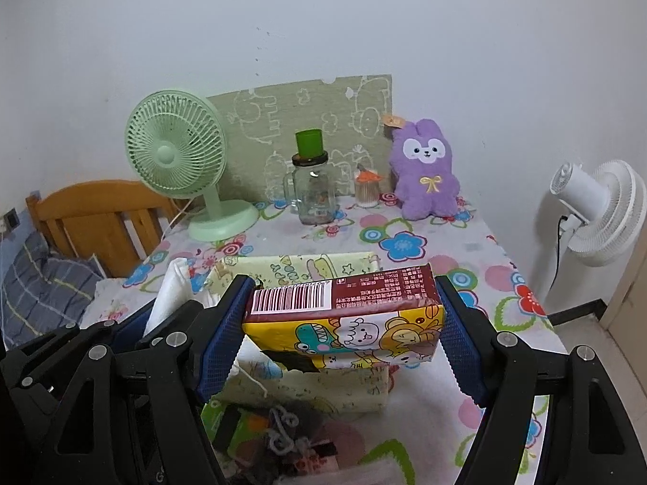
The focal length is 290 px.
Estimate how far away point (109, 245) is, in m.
0.79
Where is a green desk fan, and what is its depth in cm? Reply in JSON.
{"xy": [176, 143], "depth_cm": 44.0}
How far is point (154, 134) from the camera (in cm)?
43.0
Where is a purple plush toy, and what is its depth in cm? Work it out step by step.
Location: (427, 188)
Endpoints: (395, 173), (451, 165)
Size in pixels = sqrt((451 - 395)**2 + (173 - 165)**2) = 57 px
Actual size ~ 11.9 cm
Depth = focal length * actual size / size in pixels = 290 * 11.9 / 57 = 60.5 cm
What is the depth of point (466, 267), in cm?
42.9
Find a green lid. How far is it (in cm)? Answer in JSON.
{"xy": [310, 139], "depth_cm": 53.9}
